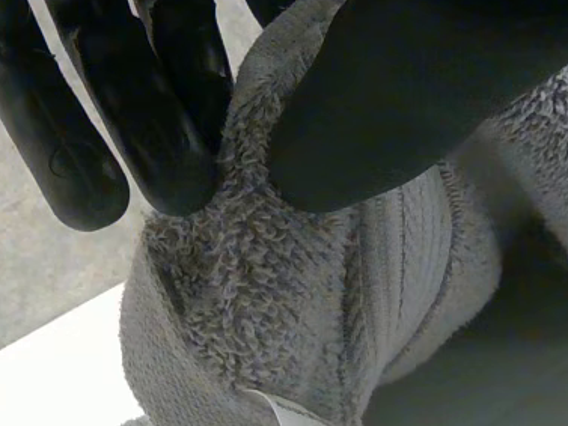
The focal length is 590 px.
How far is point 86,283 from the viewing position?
0.703 m

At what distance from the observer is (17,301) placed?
0.668 m

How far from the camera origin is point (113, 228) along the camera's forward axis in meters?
0.713

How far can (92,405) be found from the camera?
457mm

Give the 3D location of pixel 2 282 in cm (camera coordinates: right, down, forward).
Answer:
(-32.4, 8.0, 66.0)

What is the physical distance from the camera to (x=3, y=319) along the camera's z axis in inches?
26.08

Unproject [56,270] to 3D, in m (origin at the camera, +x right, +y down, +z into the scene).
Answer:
(-0.271, 0.068, 0.686)

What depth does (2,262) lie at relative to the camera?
0.658 metres

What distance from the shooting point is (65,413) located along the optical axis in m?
0.464

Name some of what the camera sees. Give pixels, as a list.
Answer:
- towel [262, 291]

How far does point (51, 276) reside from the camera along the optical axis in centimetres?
68.4
